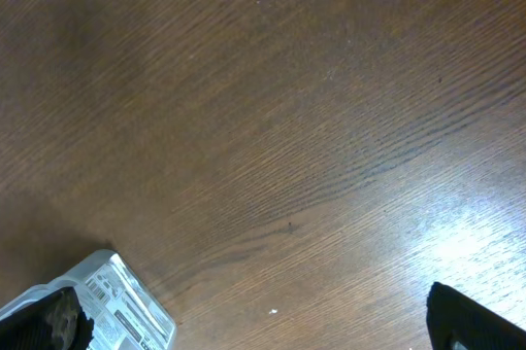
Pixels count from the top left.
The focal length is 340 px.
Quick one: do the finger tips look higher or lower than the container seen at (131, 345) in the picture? Higher
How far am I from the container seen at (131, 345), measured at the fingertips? Approximately 19.9 centimeters
